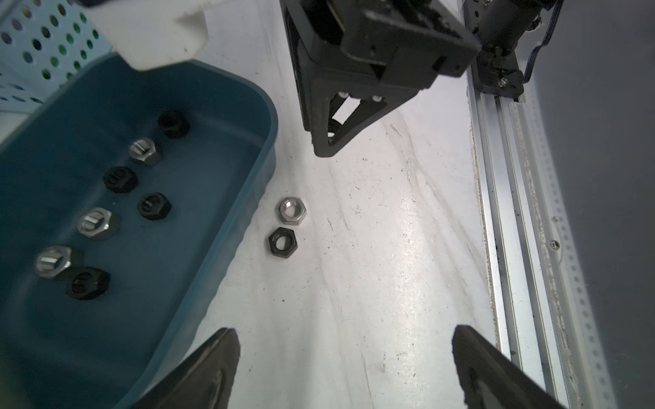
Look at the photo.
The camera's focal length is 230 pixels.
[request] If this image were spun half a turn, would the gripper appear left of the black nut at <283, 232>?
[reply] Yes.
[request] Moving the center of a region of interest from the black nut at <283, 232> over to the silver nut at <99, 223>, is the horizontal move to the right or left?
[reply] Left.
